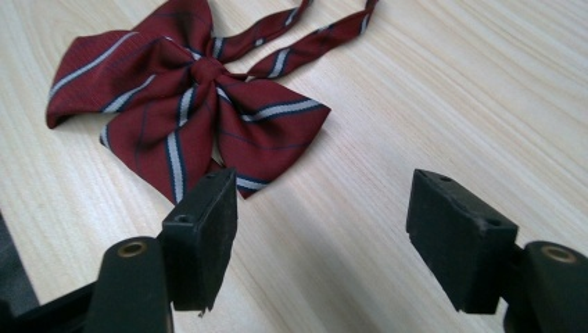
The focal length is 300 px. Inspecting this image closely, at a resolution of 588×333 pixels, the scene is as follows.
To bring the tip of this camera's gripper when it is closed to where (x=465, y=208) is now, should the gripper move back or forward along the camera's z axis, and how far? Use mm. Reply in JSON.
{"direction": "back", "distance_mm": 41}

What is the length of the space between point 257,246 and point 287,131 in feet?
0.177

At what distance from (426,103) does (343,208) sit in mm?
71

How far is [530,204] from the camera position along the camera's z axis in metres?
0.135

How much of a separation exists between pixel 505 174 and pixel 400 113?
5.6 cm

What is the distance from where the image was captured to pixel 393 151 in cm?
14.7

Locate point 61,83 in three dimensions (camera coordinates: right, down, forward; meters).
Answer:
(-0.120, -0.043, 0.155)

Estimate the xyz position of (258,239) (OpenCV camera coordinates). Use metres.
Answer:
(-0.016, 0.033, 0.136)

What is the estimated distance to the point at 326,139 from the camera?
15.1 centimetres

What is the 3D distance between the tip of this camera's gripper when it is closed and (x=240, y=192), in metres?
0.044

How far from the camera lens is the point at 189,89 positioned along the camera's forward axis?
0.489 feet

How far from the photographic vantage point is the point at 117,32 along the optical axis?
0.170 metres

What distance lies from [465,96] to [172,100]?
0.488 ft

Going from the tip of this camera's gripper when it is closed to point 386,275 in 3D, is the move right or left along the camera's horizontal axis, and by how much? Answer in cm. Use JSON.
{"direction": "right", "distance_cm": 3.1}

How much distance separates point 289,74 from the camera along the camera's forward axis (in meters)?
0.166

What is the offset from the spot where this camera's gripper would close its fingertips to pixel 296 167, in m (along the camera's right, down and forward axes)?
(-0.008, -0.006, 0.034)

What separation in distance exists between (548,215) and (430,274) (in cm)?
6.0

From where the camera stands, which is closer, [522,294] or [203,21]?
[522,294]

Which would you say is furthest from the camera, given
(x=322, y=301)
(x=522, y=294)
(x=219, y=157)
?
(x=219, y=157)

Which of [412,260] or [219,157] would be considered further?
[219,157]

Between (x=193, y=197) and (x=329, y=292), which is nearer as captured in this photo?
(x=193, y=197)

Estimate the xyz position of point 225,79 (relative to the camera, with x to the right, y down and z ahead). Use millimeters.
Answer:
(-34, -43, 148)

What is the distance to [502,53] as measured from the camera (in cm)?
16.4

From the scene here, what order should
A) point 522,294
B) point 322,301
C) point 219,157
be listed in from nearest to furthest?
1. point 522,294
2. point 322,301
3. point 219,157

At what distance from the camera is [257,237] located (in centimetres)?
13.6

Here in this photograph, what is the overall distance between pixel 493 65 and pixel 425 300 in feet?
0.418

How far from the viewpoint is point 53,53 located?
180mm
